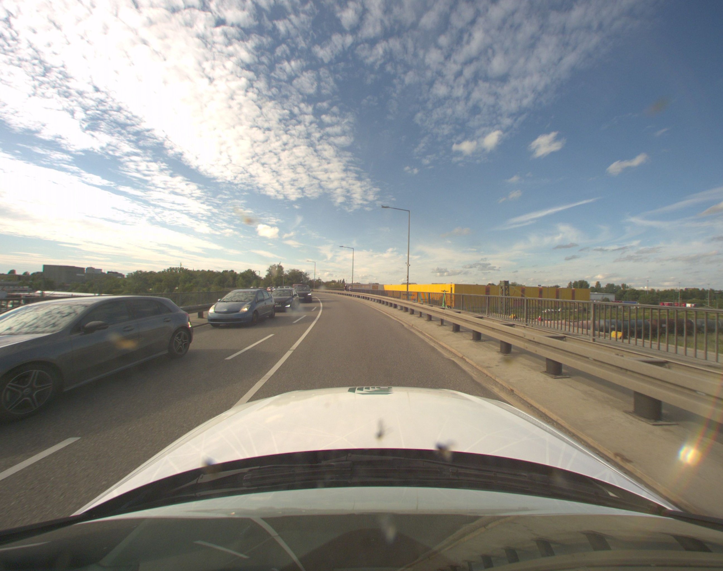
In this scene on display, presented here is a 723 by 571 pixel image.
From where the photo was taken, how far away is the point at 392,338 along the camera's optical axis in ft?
25.4

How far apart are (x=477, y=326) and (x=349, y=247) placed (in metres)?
45.1

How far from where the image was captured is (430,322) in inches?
398

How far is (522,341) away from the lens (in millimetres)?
4427

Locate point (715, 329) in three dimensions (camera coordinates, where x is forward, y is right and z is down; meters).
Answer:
(4.38, 5.64, 0.73)

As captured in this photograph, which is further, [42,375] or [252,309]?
[252,309]

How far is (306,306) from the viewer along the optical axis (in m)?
20.8

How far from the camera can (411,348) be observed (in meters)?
6.41

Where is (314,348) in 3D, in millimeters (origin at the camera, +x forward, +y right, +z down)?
(6623, -1273, 1564)

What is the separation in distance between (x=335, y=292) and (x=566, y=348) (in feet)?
158

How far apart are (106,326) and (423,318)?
9.60 meters

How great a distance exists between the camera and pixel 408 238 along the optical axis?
2516cm

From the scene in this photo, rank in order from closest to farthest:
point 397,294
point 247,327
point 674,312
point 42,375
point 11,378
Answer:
point 11,378, point 42,375, point 674,312, point 247,327, point 397,294

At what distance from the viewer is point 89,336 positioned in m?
4.06

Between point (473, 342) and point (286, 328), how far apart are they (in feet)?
21.1

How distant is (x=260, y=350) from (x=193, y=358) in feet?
4.50

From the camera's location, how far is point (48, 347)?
354cm

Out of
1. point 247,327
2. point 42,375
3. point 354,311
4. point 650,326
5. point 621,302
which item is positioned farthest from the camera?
point 354,311

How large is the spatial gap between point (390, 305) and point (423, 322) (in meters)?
8.51

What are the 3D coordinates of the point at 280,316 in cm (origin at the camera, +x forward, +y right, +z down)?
(1440, -456, 171)

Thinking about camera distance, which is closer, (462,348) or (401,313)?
(462,348)

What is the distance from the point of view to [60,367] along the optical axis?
366cm

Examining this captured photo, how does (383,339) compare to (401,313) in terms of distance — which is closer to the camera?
(383,339)
